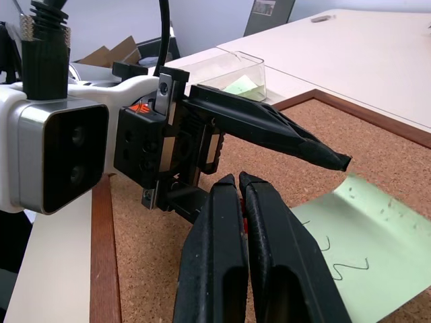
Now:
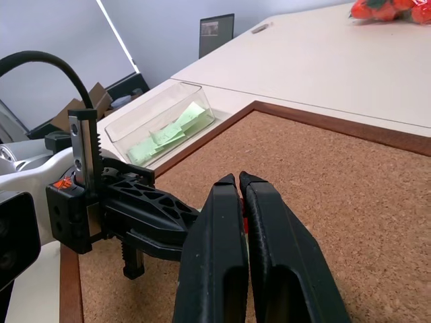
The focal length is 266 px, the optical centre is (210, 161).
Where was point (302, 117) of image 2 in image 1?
[370, 117]
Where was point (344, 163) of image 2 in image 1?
[420, 174]
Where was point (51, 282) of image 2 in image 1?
[79, 217]
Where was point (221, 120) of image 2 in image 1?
[274, 101]
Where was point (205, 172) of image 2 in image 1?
[257, 147]
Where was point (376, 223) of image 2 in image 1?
out of view
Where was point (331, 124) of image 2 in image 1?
[405, 131]
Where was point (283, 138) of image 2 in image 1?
[347, 133]
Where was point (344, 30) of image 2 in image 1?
[421, 40]
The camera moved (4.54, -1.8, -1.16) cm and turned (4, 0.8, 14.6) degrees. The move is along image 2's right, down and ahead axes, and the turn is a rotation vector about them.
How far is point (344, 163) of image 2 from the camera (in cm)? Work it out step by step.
Match in image 1: (420, 174)
Lens distortion: too large to triangulate
Estimated depth ≈ 20.6 cm
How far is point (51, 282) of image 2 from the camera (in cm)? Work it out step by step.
Match in image 1: (79, 217)
Lens distortion: small
Without the rotation = (79, 217) rotated by (-4, -0.8, -14.6) degrees = (93, 270)
Parallax in x = 93 - 51 = 42 px
Pixels from centre = 93 - 210 = -117 px
Depth = (focal length · move right - pixels from centre · move ahead) / parallax = (266 · 4.54 - (-117) · (-1.16)) / 42 = (1207.64 - 135.72) / 42 = 1071.92 / 42 = 25.5 cm
